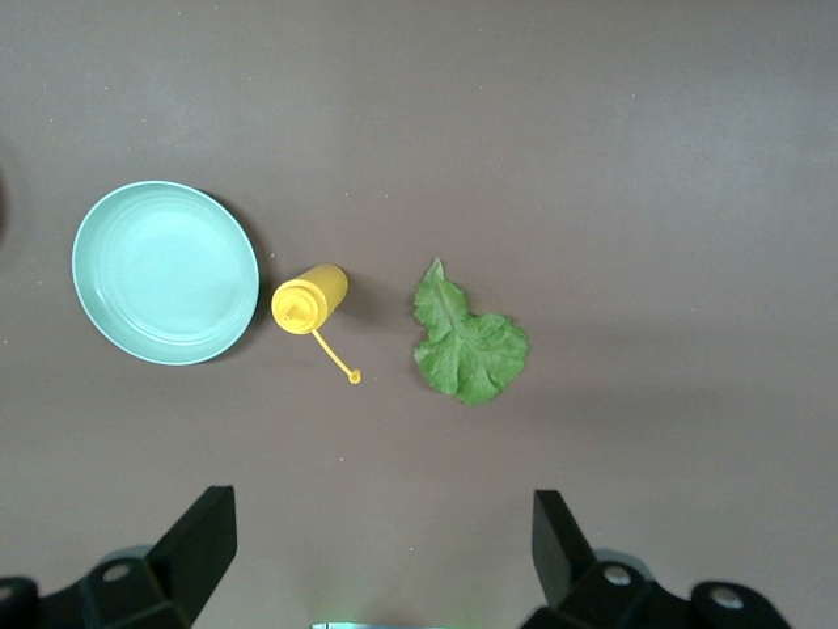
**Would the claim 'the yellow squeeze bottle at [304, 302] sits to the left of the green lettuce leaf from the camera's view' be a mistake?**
no

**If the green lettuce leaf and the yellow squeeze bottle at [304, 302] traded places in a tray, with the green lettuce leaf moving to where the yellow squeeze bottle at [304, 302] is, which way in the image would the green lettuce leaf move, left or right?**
left

